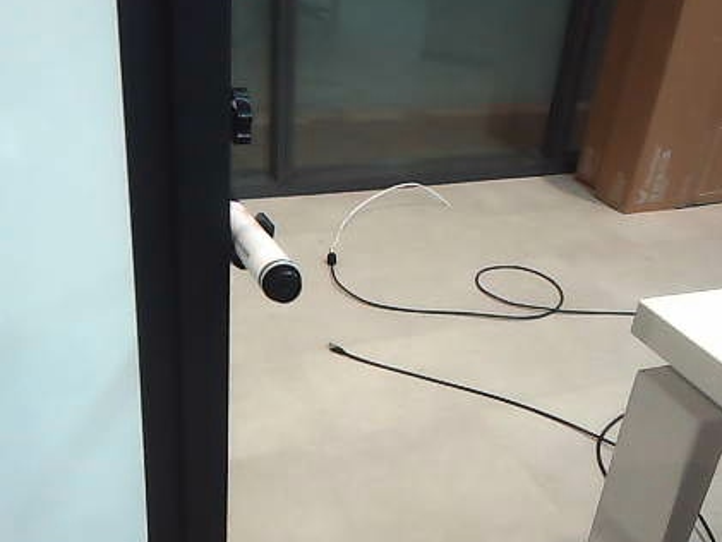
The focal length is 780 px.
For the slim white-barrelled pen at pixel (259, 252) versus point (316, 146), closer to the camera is the slim white-barrelled pen at pixel (259, 252).
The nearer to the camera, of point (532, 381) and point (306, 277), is point (532, 381).
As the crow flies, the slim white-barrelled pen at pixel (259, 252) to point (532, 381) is 1.53 meters.
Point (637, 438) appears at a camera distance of 0.51 meters.
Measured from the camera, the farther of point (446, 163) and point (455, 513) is point (446, 163).
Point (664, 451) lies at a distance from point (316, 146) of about 2.22 meters.
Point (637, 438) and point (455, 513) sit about 0.89 meters from each other.
